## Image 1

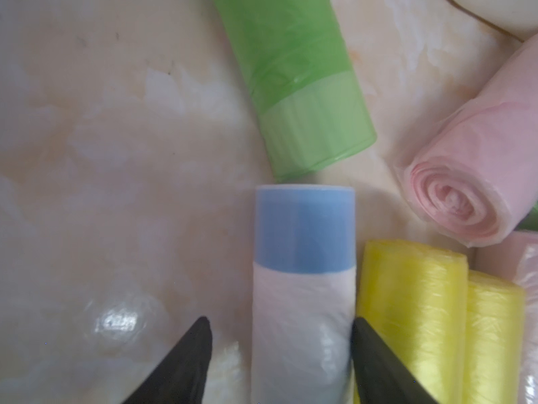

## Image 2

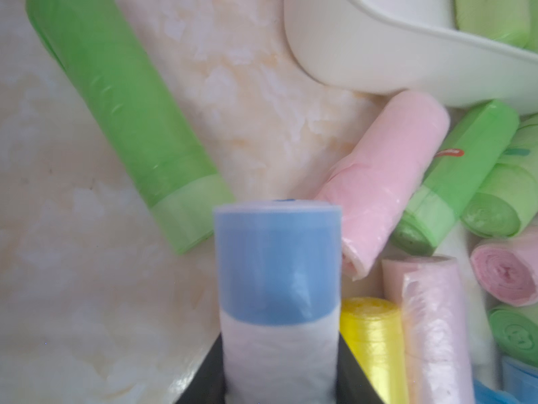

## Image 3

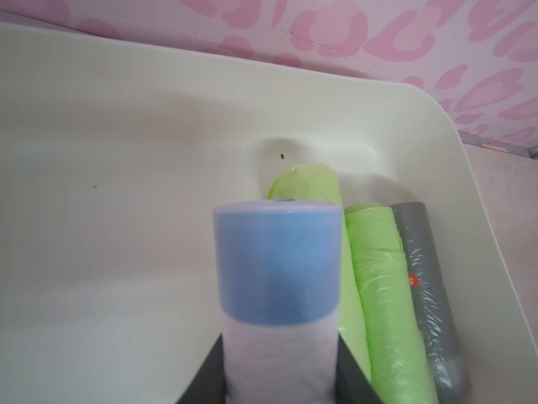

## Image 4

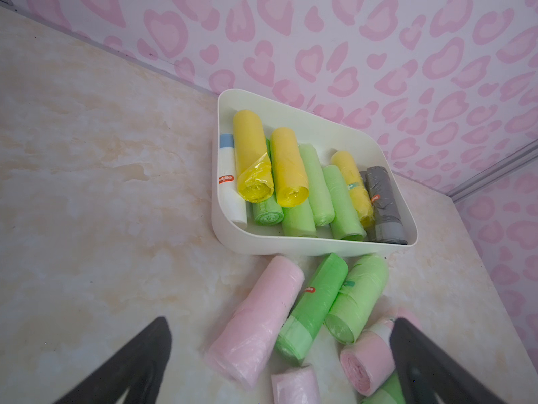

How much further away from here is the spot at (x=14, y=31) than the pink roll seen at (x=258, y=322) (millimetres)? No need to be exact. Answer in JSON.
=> {"estimate_mm": 112}
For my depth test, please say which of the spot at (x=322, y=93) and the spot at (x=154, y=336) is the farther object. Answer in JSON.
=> {"estimate": "spot at (x=322, y=93)"}
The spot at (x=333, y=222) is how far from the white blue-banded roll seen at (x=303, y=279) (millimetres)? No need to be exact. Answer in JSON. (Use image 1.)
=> {"estimate_mm": 22}
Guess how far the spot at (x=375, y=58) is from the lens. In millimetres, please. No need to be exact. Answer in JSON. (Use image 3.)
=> {"estimate_mm": 234}
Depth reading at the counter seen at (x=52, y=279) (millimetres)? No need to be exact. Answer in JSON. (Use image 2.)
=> {"estimate_mm": 136}
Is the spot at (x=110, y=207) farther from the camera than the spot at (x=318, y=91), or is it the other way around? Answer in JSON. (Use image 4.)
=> {"estimate": "spot at (x=318, y=91)"}
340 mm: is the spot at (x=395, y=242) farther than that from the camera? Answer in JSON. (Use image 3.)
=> {"estimate": false}
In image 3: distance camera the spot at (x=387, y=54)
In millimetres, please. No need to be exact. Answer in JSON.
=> {"estimate_mm": 230}
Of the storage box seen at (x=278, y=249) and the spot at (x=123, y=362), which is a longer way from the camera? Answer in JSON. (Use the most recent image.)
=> {"estimate": "storage box seen at (x=278, y=249)"}
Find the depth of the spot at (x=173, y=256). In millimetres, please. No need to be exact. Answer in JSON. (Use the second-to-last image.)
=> {"estimate_mm": 163}
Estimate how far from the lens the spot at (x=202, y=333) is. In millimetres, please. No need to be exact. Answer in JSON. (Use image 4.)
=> {"estimate_mm": 258}
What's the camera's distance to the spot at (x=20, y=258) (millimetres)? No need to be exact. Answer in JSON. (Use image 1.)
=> {"estimate_mm": 92}
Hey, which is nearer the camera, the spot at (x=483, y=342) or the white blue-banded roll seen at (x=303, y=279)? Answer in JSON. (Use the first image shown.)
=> {"estimate": "white blue-banded roll seen at (x=303, y=279)"}
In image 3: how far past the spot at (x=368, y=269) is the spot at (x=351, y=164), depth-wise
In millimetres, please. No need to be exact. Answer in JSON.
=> {"estimate_mm": 75}
